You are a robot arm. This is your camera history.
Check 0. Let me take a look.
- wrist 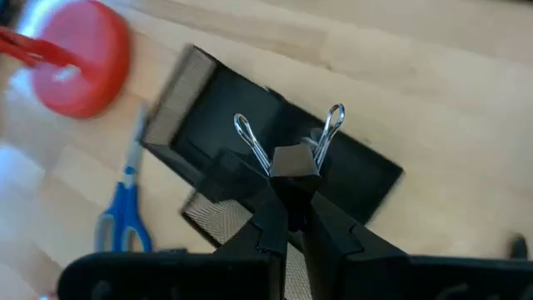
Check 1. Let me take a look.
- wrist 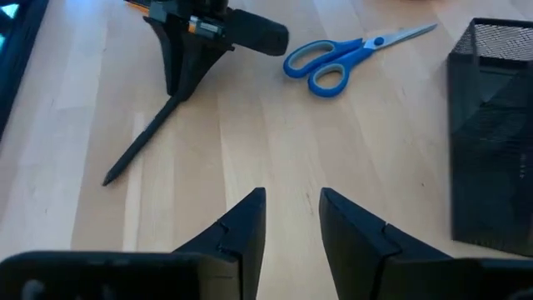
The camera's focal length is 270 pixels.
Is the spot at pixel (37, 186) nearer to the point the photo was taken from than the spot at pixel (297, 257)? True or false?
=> false
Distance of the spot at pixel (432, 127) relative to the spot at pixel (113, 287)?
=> 297 millimetres
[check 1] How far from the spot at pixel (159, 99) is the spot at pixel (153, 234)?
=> 151 millimetres
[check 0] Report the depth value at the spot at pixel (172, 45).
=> 315 millimetres
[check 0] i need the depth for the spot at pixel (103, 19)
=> 319 millimetres
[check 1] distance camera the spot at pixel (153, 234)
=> 239 millimetres
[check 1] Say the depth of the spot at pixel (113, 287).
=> 35 millimetres
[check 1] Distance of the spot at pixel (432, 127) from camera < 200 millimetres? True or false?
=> false
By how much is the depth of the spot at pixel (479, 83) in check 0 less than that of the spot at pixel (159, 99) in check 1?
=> 92 millimetres
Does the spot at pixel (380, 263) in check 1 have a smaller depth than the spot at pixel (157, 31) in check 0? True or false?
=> true
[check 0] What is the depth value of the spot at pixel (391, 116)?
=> 232 millimetres
